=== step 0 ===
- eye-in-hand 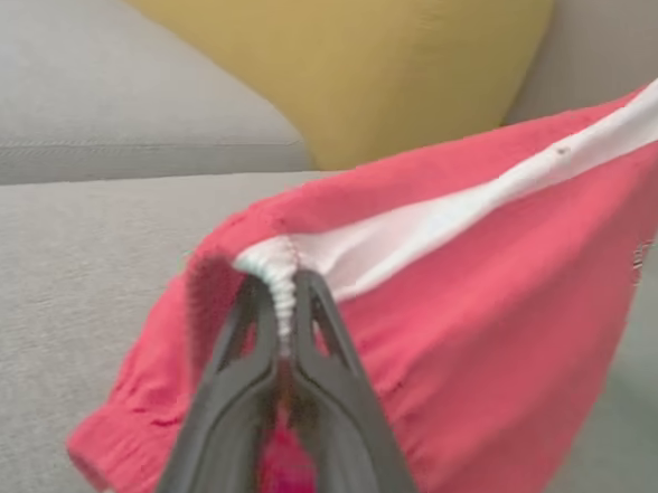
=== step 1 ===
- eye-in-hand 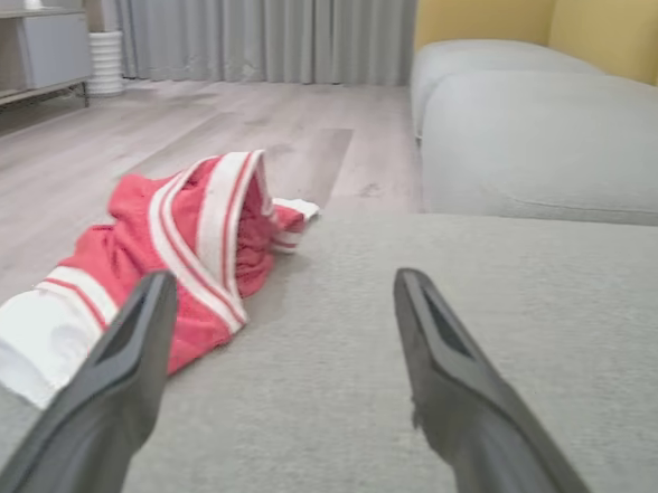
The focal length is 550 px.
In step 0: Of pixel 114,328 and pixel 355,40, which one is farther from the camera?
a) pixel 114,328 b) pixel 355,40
b
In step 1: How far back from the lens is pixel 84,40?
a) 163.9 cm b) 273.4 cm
b
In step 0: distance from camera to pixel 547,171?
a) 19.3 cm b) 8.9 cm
a
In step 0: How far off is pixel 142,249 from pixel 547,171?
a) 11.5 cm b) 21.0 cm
b
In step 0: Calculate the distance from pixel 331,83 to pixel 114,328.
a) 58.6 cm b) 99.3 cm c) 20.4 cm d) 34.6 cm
a
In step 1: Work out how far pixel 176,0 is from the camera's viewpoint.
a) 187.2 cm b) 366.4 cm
b
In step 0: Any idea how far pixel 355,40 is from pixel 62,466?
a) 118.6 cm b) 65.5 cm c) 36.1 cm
b
